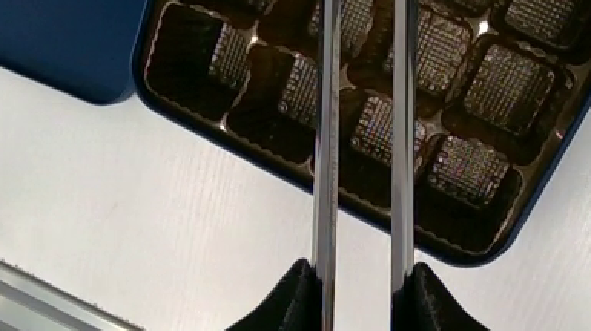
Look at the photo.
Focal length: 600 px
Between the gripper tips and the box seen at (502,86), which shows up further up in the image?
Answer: The box seen at (502,86)
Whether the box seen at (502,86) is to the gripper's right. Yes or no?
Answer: Yes
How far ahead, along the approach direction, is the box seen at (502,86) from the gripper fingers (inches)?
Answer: 5.3
